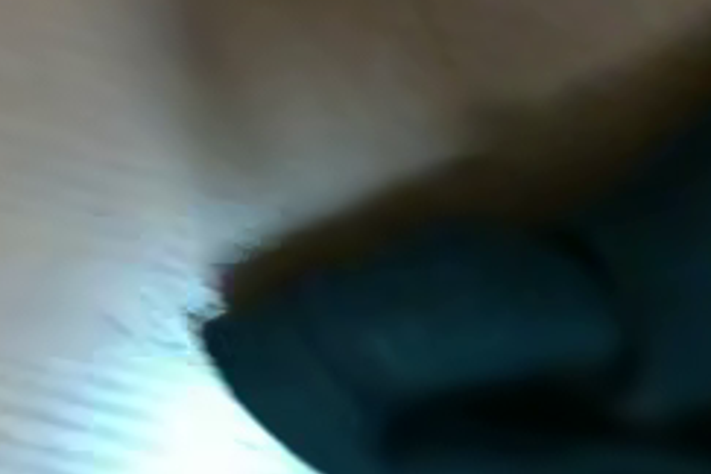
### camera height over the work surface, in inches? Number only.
7.5

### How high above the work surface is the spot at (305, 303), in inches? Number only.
0.0

